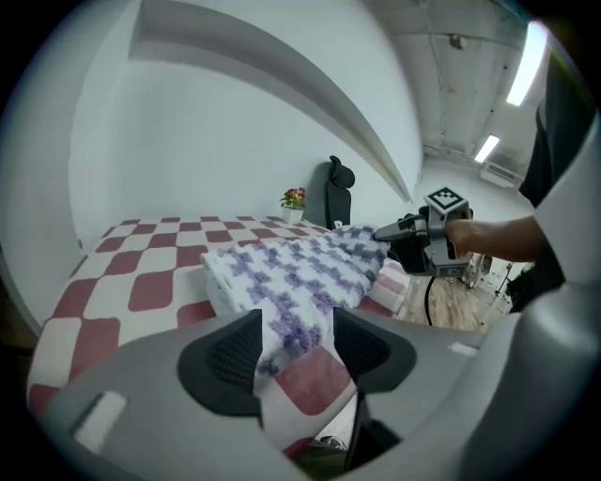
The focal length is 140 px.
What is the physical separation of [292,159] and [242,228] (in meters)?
0.483

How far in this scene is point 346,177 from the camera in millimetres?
882

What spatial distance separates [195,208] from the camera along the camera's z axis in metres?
0.471

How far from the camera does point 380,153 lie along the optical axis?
120.0cm

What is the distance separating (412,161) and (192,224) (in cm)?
328.4

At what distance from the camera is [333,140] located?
0.826 m

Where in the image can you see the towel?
(282, 283)

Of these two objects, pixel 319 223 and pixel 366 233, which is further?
pixel 319 223

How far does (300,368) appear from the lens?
110 millimetres

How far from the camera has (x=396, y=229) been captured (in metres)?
0.246

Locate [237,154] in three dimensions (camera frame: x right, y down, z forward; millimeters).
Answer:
(-257, -350, 504)

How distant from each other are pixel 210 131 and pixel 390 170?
204.3 cm

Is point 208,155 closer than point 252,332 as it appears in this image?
No

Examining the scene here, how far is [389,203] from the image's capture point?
6.942 feet

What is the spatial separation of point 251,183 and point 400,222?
586mm

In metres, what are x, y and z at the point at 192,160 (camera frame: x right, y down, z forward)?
(-0.386, -0.288, 0.401)

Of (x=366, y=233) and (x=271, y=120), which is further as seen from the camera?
(x=271, y=120)

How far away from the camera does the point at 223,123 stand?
16.24 inches
